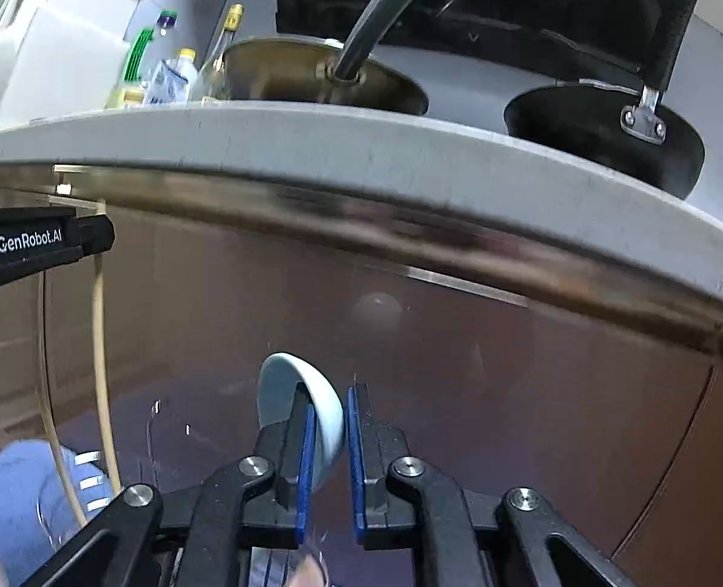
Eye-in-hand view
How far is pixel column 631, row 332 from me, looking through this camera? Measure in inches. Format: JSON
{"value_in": 6.9}
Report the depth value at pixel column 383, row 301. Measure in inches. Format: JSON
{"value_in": 8.0}
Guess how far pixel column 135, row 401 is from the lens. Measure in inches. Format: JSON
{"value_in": 10.1}
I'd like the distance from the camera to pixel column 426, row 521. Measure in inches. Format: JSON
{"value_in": 2.5}
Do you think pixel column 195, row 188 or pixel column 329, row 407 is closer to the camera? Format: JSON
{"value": "pixel column 329, row 407"}
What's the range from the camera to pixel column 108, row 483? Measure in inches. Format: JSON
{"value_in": 10.4}
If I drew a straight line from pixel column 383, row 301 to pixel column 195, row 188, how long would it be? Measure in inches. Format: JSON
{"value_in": 5.5}
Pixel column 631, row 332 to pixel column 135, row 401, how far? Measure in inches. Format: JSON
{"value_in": 14.0}
